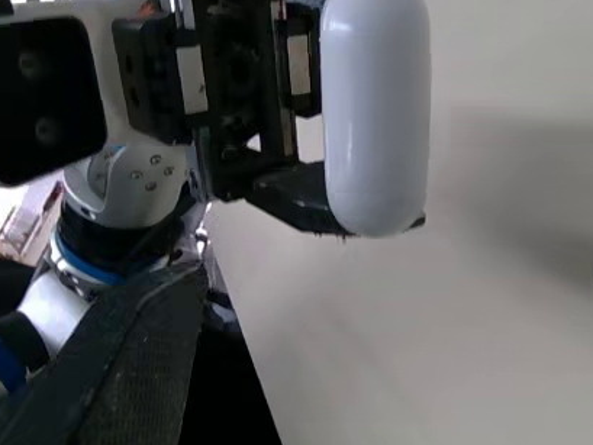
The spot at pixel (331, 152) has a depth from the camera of 109 millimetres.
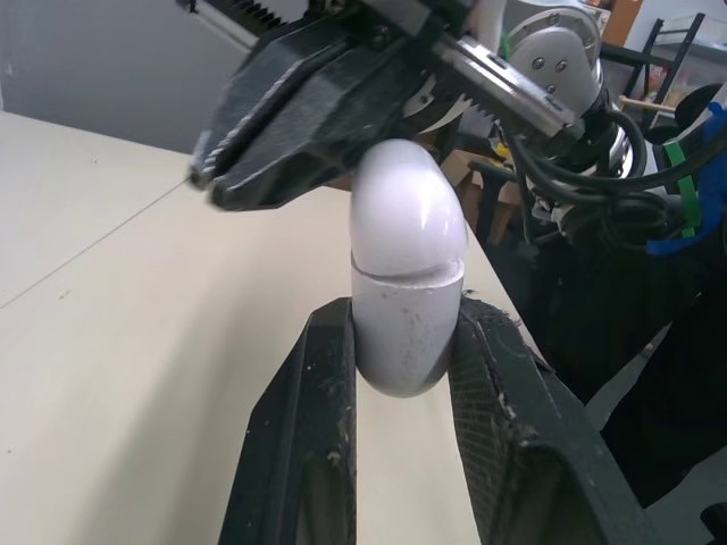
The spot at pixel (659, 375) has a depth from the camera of 891 millimetres.
